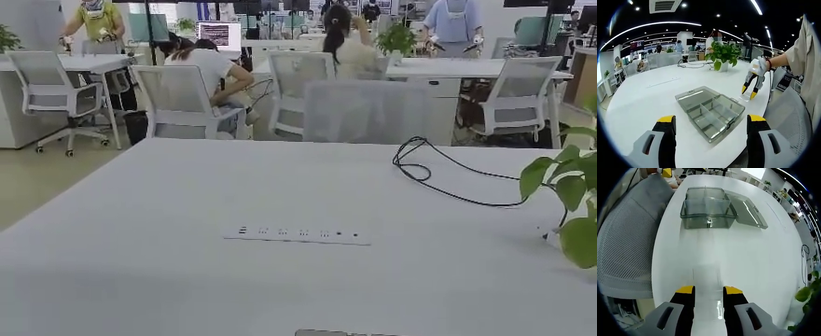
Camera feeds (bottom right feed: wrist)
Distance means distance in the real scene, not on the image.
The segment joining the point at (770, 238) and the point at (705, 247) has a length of 22.2 centimetres.
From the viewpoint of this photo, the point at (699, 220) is 13.9 centimetres away.
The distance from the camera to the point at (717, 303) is 11.6 centimetres.
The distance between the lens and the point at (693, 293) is 8.5 centimetres.
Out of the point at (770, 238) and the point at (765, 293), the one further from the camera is the point at (770, 238).
